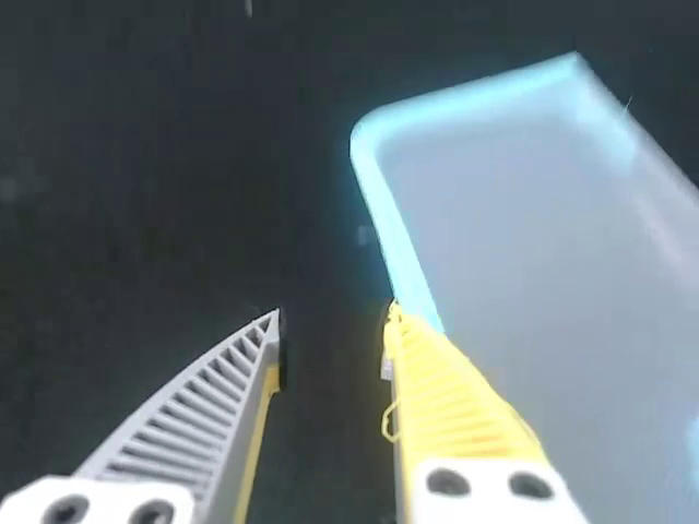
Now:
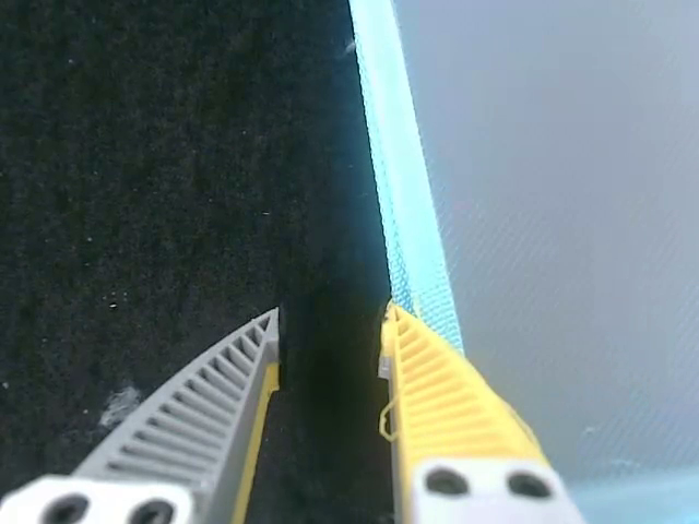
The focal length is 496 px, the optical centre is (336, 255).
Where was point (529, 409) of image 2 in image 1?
hidden
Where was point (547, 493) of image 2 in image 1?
on the gripper
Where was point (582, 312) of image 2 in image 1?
[548, 409]
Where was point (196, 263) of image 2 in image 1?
hidden
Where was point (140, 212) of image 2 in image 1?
hidden
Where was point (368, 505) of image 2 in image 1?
out of view
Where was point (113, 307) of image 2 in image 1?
hidden
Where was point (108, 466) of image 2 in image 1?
on the gripper
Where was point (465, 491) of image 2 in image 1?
on the gripper
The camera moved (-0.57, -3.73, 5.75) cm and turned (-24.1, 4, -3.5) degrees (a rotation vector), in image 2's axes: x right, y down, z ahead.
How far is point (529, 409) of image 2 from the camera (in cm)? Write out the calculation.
In image 1: hidden, so can't triangulate
Estimated depth ≈ 13.8 cm
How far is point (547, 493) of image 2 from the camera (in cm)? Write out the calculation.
In image 1: it moves with the camera, so can't triangulate
Estimated depth ≈ 7.4 cm
